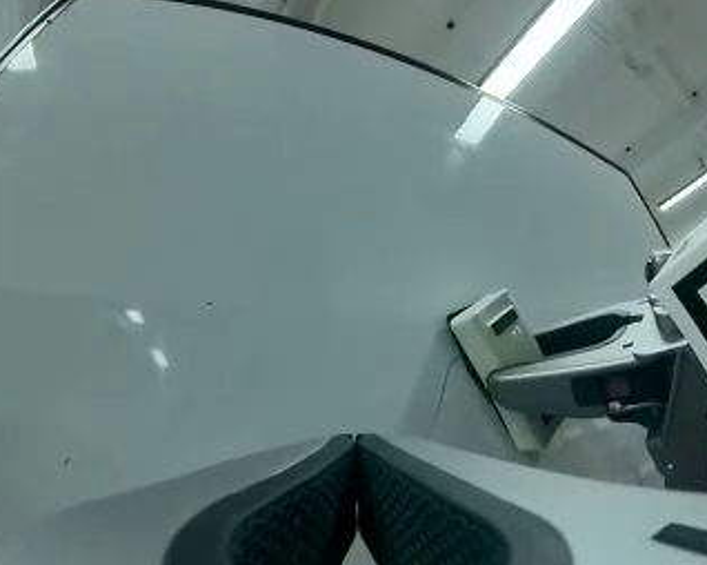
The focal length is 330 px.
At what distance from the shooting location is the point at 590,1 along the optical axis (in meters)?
1.235

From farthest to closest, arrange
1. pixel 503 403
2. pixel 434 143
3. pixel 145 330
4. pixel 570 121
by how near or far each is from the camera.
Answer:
1. pixel 570 121
2. pixel 434 143
3. pixel 503 403
4. pixel 145 330

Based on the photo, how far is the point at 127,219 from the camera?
191 millimetres

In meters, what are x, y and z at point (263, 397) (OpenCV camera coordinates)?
(-0.050, 0.064, 0.178)

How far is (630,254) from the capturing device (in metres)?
0.494

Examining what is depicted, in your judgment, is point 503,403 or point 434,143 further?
point 434,143

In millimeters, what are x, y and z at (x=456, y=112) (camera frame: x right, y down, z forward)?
(152, -248, 447)

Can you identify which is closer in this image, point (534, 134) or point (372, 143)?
point (372, 143)

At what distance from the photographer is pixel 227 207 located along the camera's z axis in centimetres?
22.5

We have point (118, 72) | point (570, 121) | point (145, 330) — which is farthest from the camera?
point (570, 121)

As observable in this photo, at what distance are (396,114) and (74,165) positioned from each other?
0.332 metres

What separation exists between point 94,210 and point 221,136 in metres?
0.118

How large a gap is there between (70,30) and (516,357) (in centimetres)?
53.7

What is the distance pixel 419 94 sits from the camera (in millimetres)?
426

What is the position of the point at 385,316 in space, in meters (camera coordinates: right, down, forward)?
(0.023, 0.024, 0.234)

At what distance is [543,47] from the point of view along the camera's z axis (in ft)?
4.995

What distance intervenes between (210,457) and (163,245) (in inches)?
5.09

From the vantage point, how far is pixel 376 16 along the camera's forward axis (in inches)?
77.50

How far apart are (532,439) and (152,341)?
255mm

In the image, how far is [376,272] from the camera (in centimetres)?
25.0

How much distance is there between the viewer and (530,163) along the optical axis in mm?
467

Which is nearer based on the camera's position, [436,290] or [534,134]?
[436,290]
